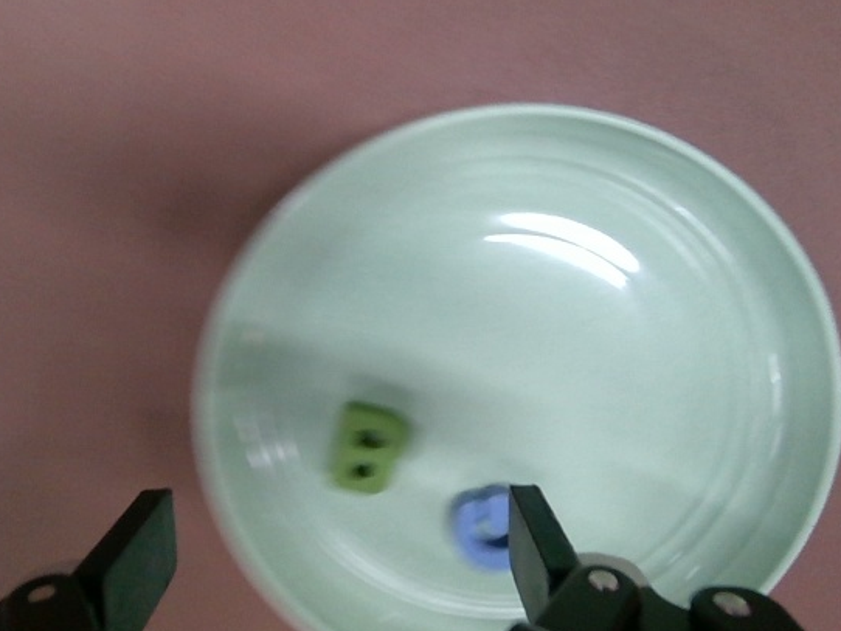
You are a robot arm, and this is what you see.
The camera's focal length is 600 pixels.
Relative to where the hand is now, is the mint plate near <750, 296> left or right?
Right

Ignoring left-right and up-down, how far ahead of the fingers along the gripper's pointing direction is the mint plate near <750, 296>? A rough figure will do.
About 0.03 m

